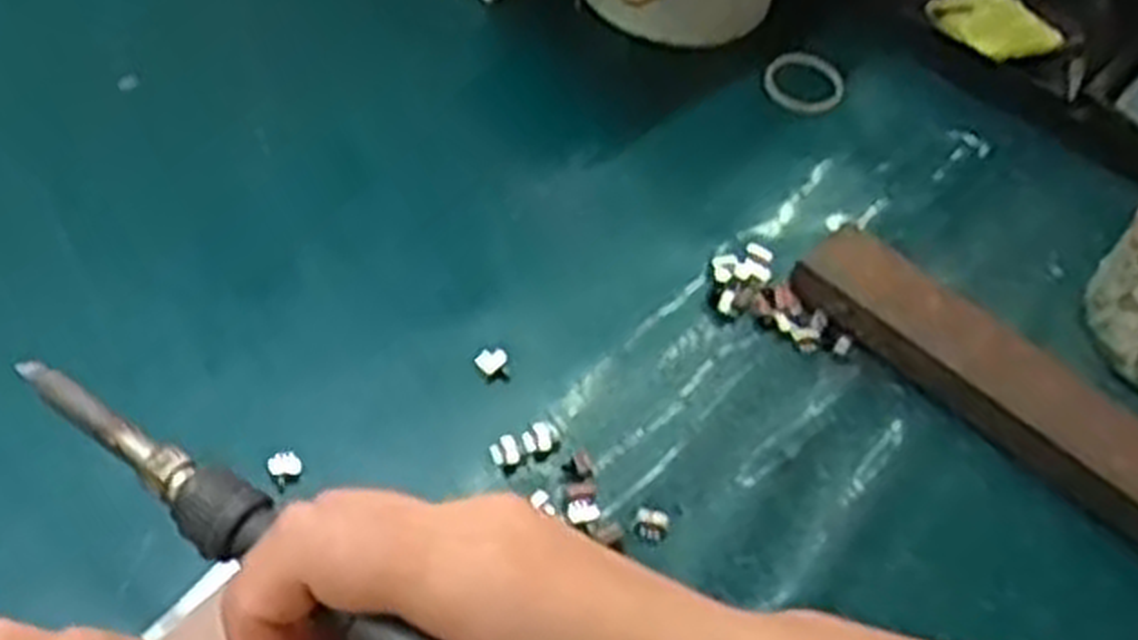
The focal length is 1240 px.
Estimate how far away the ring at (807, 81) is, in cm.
49.3
